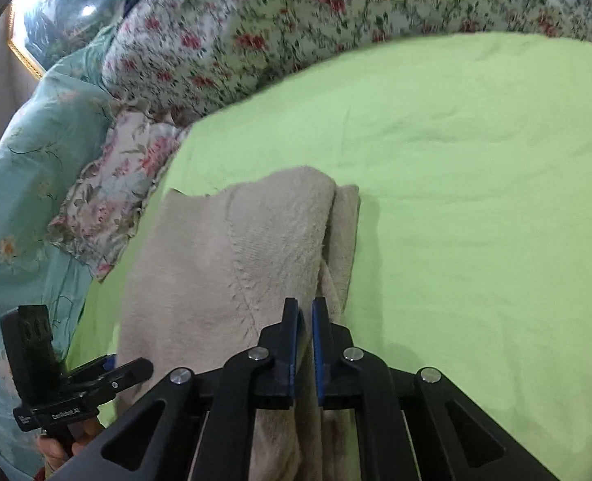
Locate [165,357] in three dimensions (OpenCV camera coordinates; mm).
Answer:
(-95, 85, 150)

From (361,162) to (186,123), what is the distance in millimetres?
503

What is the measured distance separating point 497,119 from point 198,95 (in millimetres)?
521

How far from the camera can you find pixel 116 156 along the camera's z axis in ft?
1.502

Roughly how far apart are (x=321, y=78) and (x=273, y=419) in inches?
14.77

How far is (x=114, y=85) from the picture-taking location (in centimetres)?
43.2

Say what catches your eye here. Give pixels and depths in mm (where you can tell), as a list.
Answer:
- teal cover (27,155)
- garment (223,257): 167 mm
- floral pillow (113,200): 455 mm

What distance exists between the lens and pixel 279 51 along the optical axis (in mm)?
325

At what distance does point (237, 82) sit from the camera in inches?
15.30

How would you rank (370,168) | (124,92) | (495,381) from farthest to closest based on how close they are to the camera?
(124,92) > (370,168) > (495,381)

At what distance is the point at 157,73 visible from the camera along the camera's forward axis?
39.3 cm

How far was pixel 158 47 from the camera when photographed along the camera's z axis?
0.322m

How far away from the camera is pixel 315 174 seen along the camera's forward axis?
0.172m

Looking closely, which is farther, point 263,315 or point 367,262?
point 367,262

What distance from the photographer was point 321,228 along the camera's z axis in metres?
0.150

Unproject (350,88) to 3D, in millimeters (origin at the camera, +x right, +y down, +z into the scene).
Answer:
(64, -182, 255)

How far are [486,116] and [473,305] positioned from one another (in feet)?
0.533

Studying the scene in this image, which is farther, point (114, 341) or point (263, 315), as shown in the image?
point (114, 341)
